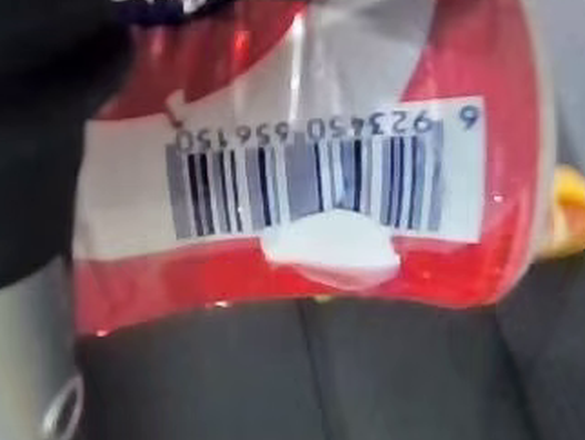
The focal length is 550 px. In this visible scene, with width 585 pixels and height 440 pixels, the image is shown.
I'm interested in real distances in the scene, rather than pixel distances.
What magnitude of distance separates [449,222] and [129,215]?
5.4cm

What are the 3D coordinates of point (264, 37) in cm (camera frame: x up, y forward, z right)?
(3.1, 9.0, -0.5)

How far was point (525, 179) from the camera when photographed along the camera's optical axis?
0.310ft

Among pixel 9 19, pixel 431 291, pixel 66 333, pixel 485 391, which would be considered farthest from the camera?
pixel 485 391

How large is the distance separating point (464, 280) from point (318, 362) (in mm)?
592

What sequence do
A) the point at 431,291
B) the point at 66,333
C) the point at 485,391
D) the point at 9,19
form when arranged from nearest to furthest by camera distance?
1. the point at 9,19
2. the point at 66,333
3. the point at 431,291
4. the point at 485,391

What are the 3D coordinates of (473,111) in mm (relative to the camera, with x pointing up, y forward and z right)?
(17, 91, 28)

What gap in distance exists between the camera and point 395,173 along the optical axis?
0.093 m

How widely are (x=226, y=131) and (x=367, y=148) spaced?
0.076ft

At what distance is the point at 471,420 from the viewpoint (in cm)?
70.4

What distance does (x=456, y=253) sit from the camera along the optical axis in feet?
0.337

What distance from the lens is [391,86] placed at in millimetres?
90

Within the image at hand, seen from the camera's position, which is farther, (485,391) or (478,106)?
(485,391)

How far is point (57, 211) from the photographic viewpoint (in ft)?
0.213

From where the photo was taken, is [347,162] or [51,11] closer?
[51,11]

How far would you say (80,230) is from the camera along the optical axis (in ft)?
0.287

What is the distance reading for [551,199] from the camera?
100mm

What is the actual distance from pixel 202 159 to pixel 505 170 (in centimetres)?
4.8

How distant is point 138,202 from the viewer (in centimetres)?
8.9

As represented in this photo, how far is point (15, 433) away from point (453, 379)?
2.272 feet

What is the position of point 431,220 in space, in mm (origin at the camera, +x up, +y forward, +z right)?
(0, 98, 23)

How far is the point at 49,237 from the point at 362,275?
58mm

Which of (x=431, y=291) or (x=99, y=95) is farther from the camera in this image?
(x=431, y=291)
